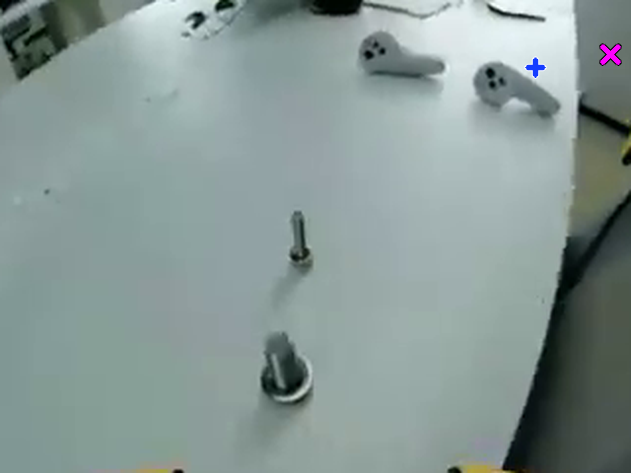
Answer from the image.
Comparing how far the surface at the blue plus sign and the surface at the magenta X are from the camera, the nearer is the surface at the blue plus sign.
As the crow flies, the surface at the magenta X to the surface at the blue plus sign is 179 centimeters.
